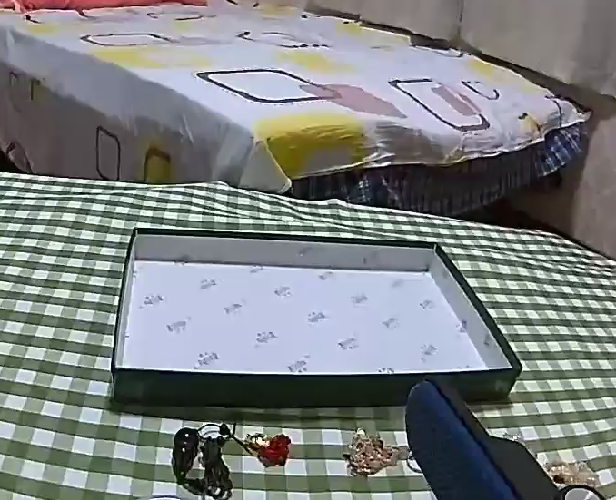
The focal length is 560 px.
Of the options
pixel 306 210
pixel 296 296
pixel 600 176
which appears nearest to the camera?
pixel 296 296

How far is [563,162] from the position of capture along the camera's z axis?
61.71 inches

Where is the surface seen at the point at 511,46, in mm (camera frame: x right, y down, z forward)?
(724, -669, 1745)

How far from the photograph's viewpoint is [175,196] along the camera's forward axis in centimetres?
67.1

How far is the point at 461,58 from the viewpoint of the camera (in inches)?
70.39

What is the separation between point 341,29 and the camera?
1989 millimetres

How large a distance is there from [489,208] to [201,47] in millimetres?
819

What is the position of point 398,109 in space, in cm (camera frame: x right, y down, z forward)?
(18.3, -26.9, 106.5)

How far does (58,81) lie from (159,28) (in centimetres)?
47.5

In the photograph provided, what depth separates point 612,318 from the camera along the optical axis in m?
0.594

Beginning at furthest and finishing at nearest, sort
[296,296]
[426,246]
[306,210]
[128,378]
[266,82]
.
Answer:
[266,82], [306,210], [426,246], [296,296], [128,378]

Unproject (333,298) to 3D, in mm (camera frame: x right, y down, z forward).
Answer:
(25, 45, 533)

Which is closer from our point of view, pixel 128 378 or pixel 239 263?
pixel 128 378

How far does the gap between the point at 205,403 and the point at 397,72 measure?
1.184 metres

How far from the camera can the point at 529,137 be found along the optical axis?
1.404 metres

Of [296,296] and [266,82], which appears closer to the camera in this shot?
[296,296]

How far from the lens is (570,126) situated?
5.194 feet

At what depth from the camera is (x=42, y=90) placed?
3.882 feet

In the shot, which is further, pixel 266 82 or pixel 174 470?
pixel 266 82

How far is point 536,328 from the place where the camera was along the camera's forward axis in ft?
1.800

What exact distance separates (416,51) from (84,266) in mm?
1550

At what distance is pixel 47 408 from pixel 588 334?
531 mm

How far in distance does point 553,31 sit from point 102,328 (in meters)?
1.707
